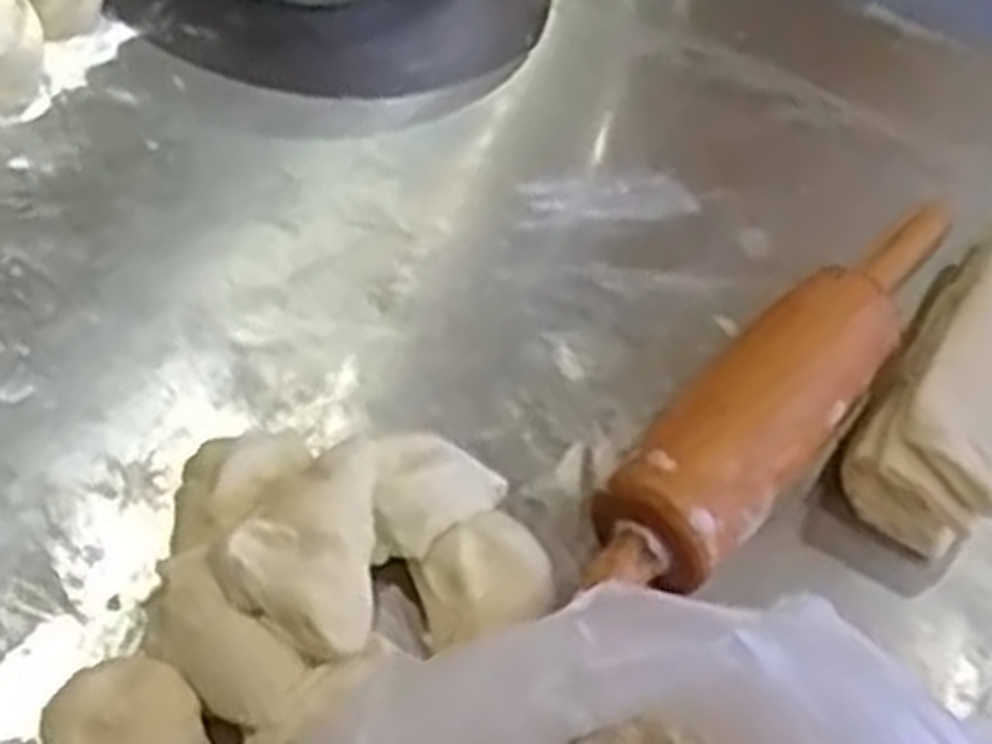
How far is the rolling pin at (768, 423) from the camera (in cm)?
59.3
